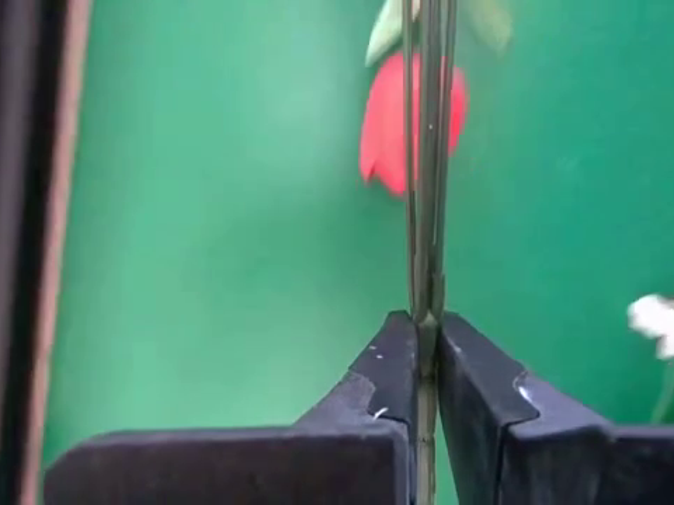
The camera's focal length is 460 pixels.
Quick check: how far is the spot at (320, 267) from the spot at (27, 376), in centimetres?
~12.0 centimetres

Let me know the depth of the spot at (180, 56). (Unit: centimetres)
~17.8 centimetres

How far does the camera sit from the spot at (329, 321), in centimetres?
~18.8 centimetres

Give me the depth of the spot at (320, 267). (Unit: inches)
~7.3 inches

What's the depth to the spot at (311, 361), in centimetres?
~19.0 centimetres

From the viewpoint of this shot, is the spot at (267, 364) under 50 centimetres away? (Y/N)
Y

